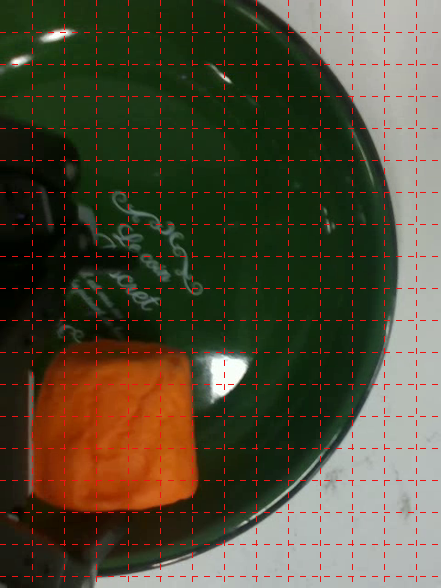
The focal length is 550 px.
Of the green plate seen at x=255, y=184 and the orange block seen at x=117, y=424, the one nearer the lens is the orange block.
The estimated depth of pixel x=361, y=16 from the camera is 10 in.
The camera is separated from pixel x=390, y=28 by 10 in.
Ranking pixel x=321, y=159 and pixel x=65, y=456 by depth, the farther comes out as pixel x=321, y=159.
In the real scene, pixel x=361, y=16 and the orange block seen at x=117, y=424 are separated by 8 in, point to point.
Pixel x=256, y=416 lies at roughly 10 in from the camera.
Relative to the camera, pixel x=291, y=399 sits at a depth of 10 in.
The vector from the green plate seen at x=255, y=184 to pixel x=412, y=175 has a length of 3 in.
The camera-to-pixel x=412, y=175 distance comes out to 10 in.
